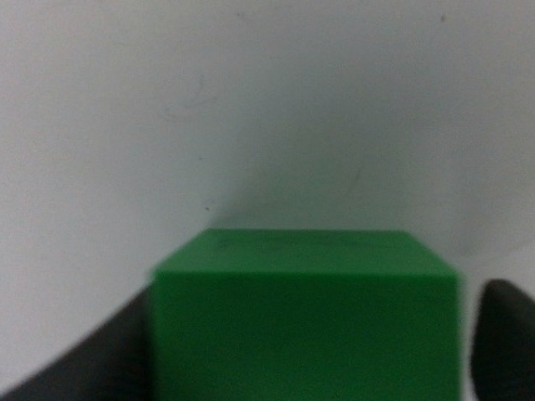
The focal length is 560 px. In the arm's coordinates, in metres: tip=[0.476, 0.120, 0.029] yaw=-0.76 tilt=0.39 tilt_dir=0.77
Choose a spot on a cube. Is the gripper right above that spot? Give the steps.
Cube: at (306, 313)
Spot straight below the gripper: (322, 331)
Offset right in the picture: about -0.005 m
Offset up in the picture: about 0.010 m
Picture right, in the arm's axes = (cos(yaw), sin(yaw)) = (cos(-0.76), sin(-0.76)) = (0.725, -0.689)
Picture up, in the arm's axes = (-sin(yaw), cos(yaw)) = (0.689, 0.725)
Move = offset right * picture right + offset up * picture up = -0.005 * (0.725, -0.689) + 0.010 * (0.689, 0.725) = (0.003, 0.011) m
Goal = tip + move = (0.476, 0.120) + (0.003, 0.011) = (0.479, 0.131) m
Distance to move = sqrt(0.003^2 + 0.011^2) = 0.011 m
Lined up (within 0.02 m)? 0.011 < 0.02, so yes
